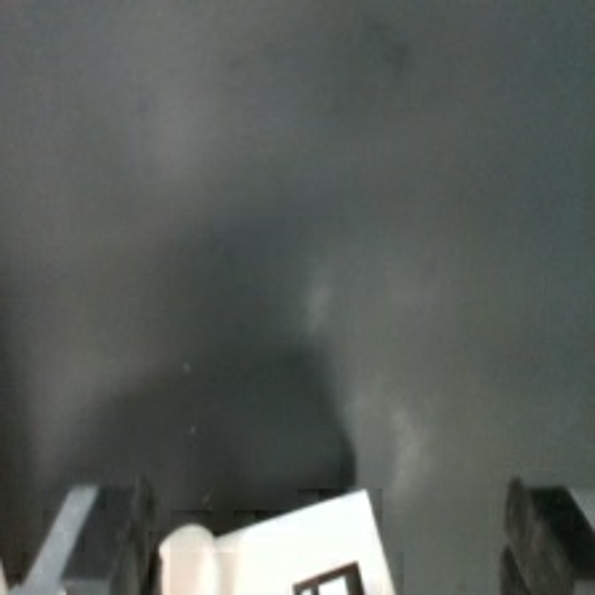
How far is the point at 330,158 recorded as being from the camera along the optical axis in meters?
0.118

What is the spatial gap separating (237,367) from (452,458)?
8.1cm

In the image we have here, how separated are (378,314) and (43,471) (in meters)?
0.103

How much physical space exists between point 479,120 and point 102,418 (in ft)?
0.396

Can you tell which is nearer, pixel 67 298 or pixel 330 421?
pixel 67 298

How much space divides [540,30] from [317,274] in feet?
0.248

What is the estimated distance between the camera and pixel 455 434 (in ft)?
0.493

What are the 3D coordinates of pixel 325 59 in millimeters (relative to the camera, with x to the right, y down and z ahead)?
(6, -35, 111)

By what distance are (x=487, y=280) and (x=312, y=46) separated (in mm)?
73

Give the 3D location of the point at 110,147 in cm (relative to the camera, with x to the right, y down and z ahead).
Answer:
(-4.8, -2.1, 10.6)

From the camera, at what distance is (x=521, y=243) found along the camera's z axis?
0.137 metres

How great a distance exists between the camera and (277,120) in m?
0.113

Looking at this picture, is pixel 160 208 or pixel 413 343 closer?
pixel 160 208

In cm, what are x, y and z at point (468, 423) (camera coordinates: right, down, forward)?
(6.0, 2.6, 15.0)

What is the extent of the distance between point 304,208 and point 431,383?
58mm

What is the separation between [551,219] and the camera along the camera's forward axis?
0.137m

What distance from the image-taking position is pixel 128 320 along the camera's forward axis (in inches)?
4.61

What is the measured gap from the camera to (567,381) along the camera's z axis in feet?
0.509

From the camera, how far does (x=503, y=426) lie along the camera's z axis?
15.4 cm

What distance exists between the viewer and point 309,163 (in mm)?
117
